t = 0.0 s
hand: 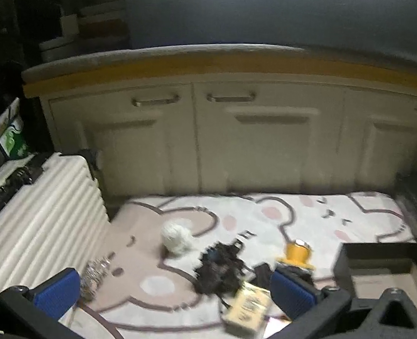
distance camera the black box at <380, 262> 46.4 centimetres
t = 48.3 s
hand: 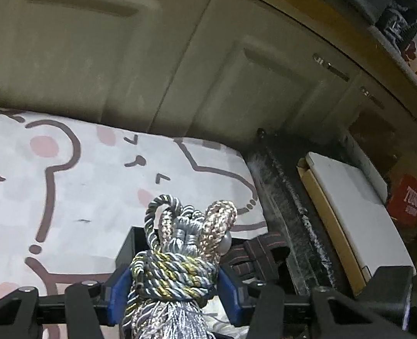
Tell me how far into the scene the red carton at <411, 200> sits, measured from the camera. 55.9 centimetres
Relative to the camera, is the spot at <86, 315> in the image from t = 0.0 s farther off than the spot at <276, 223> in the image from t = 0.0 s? No
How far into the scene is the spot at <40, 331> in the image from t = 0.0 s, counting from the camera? 5.7 centimetres
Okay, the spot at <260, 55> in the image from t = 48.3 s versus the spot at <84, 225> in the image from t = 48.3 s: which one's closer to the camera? The spot at <84, 225> in the image from t = 48.3 s
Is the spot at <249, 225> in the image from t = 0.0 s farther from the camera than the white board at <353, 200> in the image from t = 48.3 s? Yes
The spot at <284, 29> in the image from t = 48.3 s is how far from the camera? 42.4 centimetres
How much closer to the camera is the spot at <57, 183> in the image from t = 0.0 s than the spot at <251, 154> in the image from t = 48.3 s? 10.1 centimetres
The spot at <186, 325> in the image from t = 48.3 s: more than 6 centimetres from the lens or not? Yes
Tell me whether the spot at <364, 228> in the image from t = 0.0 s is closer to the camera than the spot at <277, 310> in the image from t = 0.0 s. No
